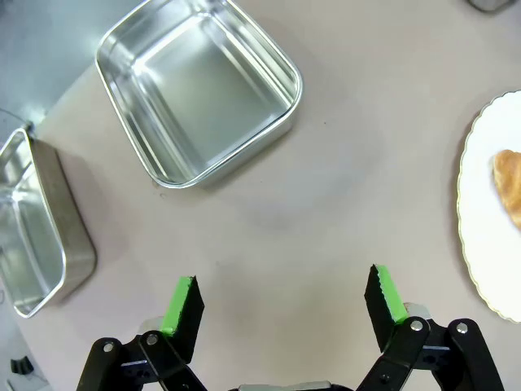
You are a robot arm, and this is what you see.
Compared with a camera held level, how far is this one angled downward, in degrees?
79 deg.
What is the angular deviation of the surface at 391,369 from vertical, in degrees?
20 deg.
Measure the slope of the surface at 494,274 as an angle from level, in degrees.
4 deg.
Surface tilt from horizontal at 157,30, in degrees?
79 deg.
